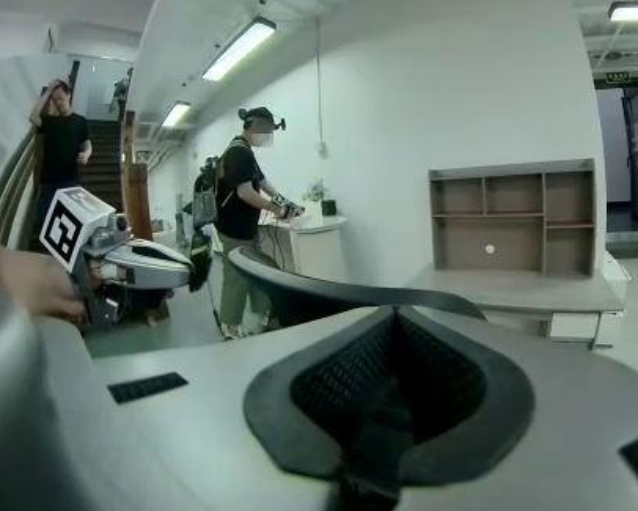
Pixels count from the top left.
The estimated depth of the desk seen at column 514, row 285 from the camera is 0.953m.
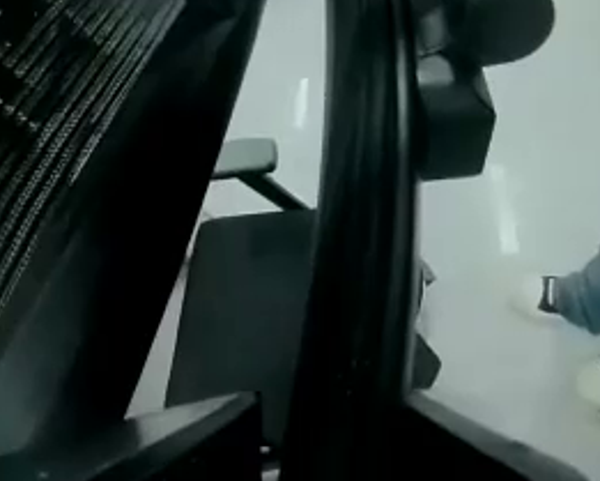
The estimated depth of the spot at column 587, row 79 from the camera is 1.092m.
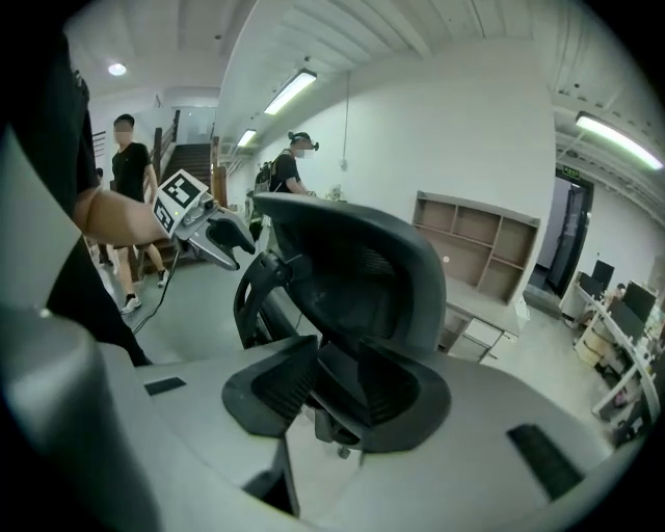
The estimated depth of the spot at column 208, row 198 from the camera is 0.236m.
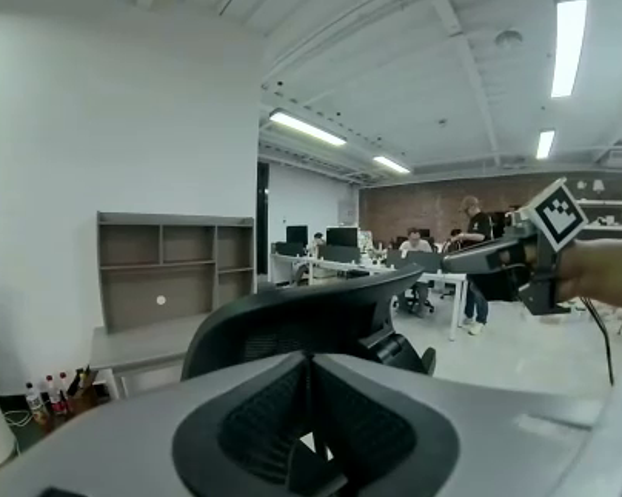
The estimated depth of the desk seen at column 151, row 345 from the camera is 0.914m.
